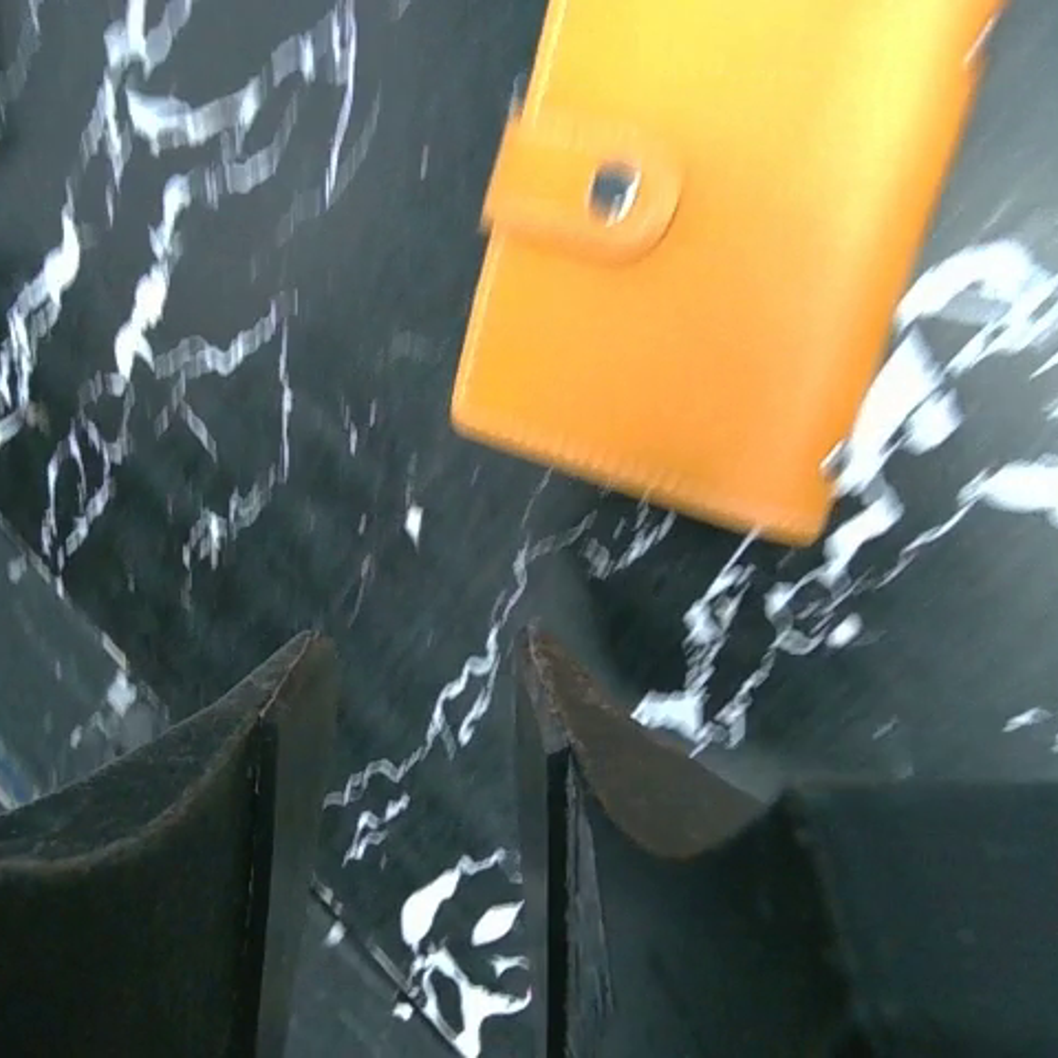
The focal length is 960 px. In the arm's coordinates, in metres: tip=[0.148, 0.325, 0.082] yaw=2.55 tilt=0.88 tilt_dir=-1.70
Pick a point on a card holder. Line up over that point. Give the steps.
Card holder: at (728, 148)
Where the gripper would land: (579, 585)
Error right in the picture ≈ 0.035 m
Error up in the picture ≈ 0.084 m
Picture right, in the arm's axes = (cos(yaw), sin(yaw)) = (cos(2.55), sin(2.55)) = (-0.830, 0.558)
Picture up, in the arm's axes = (-sin(yaw), cos(yaw)) = (-0.558, -0.830)
Move = error right · picture right + error up · picture up = 0.035 · (-0.830, 0.558) + 0.084 · (-0.558, -0.830) = (-0.076, -0.050) m
Goal = tip + move = (0.148, 0.325) + (-0.076, -0.050) = (0.072, 0.275) m
Distance to move = √((-0.076)² + (-0.050)²) = 0.091 m
Lined up already (within 0.02 m)? 0.091 ≥ 0.02, so no
